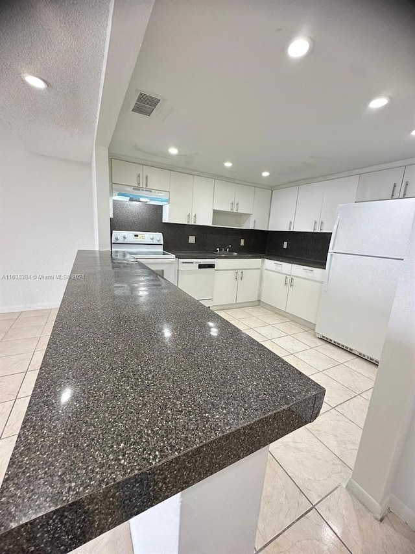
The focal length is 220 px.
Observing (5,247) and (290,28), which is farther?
(5,247)

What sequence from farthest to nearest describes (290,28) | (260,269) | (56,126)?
(260,269) → (56,126) → (290,28)

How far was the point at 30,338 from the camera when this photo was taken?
8.11 ft

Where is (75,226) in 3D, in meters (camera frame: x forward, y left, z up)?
(3.29, 1.94, 0.73)

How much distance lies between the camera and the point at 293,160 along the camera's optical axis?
2.82 m

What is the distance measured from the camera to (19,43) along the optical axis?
1.13 metres

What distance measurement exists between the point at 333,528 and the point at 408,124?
9.04 feet

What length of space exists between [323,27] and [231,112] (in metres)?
0.87

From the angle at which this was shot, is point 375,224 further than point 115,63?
Yes

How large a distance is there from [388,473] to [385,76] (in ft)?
7.00

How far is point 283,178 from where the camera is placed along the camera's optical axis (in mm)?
3695

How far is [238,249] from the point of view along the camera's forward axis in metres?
4.50

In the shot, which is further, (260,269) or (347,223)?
(260,269)

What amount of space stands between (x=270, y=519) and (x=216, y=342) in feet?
3.52

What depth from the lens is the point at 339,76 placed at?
1.35m

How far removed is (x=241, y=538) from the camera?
21.5 inches

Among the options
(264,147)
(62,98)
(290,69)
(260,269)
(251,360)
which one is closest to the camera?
(251,360)

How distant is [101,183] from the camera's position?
2.36m

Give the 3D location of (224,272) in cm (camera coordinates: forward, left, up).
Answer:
(367, -28, 7)

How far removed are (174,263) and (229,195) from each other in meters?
1.62

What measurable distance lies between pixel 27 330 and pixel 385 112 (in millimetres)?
4066

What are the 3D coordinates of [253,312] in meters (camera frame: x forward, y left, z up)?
(3.86, -0.79, -0.60)

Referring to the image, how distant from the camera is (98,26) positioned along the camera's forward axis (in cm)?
103
